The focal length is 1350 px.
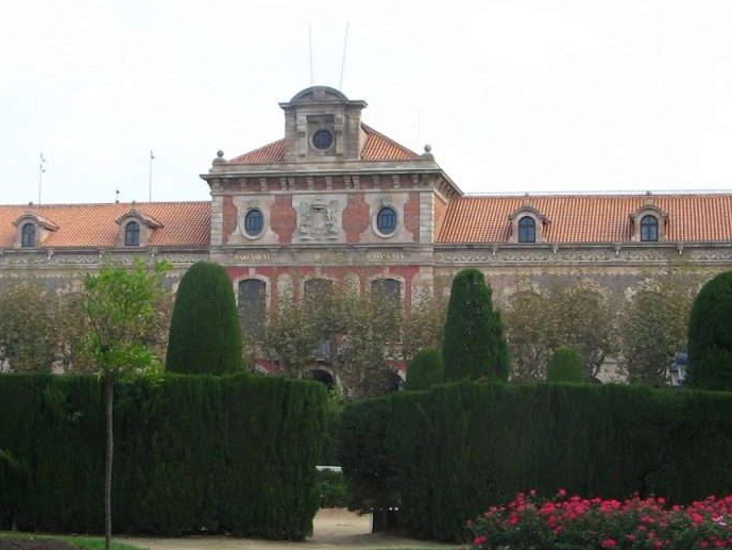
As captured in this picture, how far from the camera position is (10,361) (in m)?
46.1

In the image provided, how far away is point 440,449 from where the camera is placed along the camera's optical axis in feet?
70.6

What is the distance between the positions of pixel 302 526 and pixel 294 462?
1033 millimetres

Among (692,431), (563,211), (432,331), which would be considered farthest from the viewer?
(563,211)

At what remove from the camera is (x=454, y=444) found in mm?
21313

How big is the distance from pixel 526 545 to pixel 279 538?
15.2 ft

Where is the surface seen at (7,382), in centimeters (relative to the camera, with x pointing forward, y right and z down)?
(2157, -580, 174)

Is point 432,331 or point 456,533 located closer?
point 456,533

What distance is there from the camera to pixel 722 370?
2124cm

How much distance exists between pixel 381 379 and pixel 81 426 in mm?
25670

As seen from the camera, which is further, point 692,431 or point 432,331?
point 432,331

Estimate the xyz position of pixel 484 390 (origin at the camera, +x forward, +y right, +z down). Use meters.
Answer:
(21.42, 1.88, 1.84)

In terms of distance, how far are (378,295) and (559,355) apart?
14.4 metres

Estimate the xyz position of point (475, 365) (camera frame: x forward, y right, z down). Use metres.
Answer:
(23.58, 1.91, 1.58)

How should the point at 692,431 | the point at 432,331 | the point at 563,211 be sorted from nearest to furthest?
the point at 692,431 → the point at 432,331 → the point at 563,211

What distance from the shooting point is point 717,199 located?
5705cm

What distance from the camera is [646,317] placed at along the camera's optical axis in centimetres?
4418

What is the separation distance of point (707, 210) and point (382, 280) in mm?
13765

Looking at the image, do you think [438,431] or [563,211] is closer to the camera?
[438,431]

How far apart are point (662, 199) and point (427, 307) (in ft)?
49.8

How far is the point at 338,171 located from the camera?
183ft

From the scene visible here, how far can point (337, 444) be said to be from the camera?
24195 millimetres

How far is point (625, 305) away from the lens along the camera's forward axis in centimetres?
4785
